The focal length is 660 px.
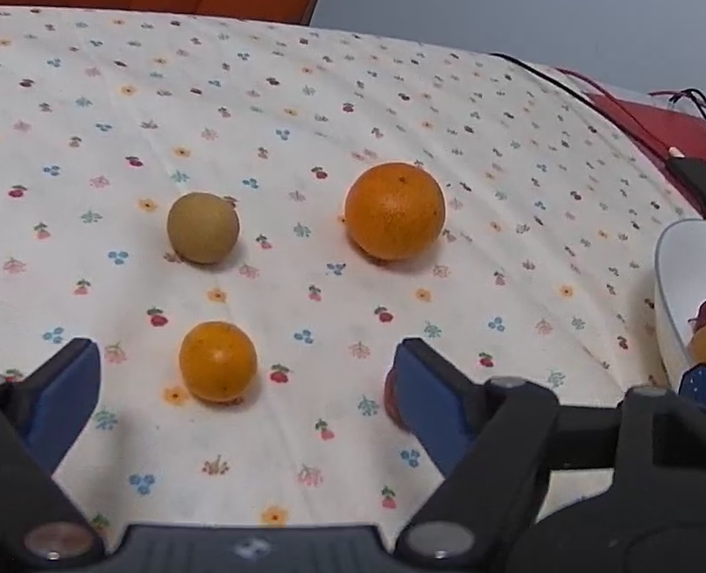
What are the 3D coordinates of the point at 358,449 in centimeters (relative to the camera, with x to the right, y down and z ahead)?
(0.3, 5.5, 21.4)

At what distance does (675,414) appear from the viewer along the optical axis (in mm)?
93

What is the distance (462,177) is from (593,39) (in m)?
0.906

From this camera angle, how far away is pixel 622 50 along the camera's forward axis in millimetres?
1036

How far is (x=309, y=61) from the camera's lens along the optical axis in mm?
401

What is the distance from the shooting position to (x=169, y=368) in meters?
0.208

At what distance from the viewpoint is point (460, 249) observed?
12.10 inches

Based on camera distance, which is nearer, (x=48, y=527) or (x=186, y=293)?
(x=48, y=527)

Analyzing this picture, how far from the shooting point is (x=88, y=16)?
13.87 inches

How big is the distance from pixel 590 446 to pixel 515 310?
0.639 ft

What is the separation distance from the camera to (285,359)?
229 millimetres

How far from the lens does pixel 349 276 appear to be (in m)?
0.272

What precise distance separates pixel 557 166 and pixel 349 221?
0.205 meters

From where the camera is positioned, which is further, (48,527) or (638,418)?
(638,418)

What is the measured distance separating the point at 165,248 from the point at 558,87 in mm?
409

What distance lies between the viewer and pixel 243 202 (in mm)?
280

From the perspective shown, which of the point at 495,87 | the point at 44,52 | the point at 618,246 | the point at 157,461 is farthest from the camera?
the point at 495,87

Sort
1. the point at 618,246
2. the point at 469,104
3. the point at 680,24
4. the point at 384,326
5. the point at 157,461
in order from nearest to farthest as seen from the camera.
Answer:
the point at 157,461 → the point at 384,326 → the point at 618,246 → the point at 469,104 → the point at 680,24

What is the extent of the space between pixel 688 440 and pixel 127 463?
0.150m

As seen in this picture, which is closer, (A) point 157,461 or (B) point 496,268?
(A) point 157,461

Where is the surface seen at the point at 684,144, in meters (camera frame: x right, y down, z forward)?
(0.333, -0.126, 0.576)

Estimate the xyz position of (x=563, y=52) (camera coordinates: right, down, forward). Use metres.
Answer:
(0.419, -0.433, 1.152)

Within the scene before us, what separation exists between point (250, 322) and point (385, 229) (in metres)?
0.070
